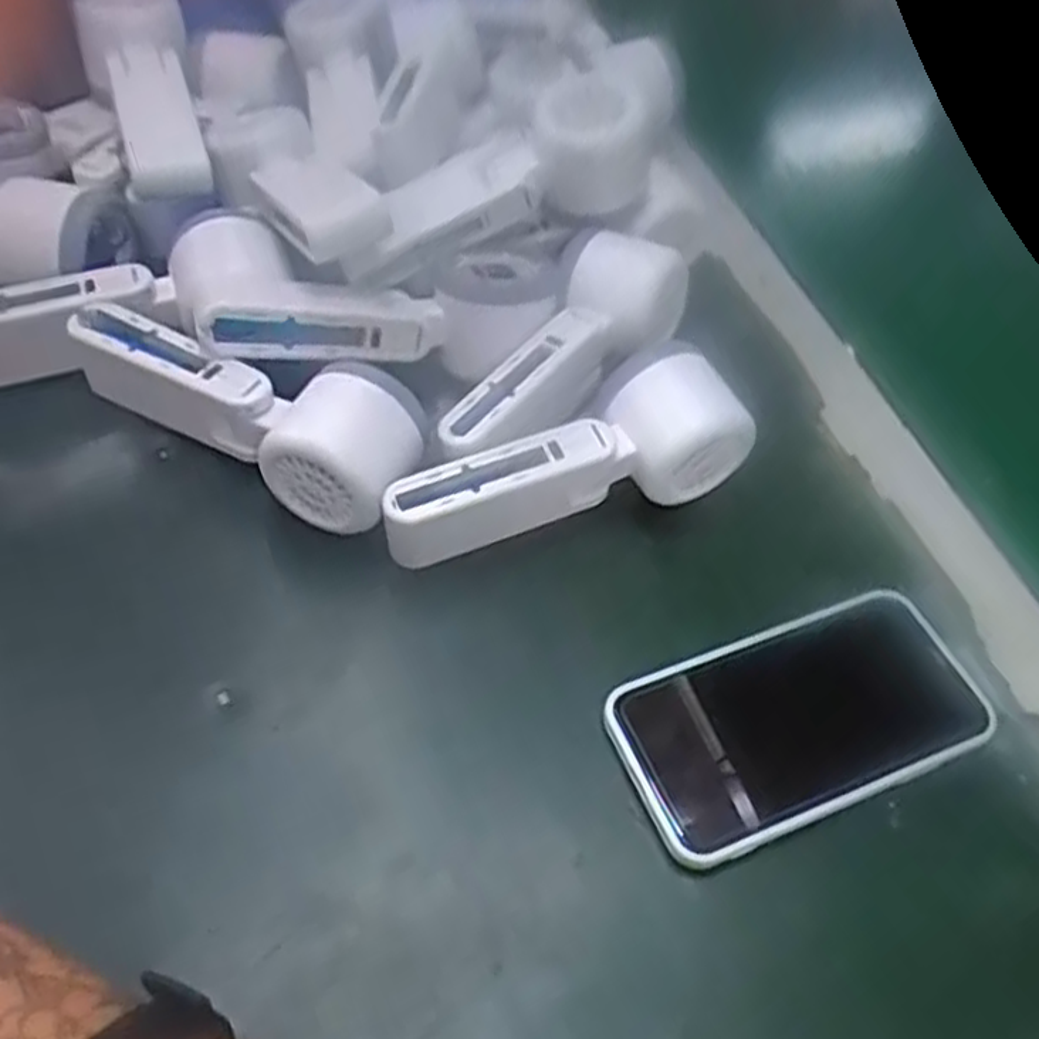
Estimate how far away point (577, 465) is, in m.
0.385
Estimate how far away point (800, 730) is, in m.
0.358
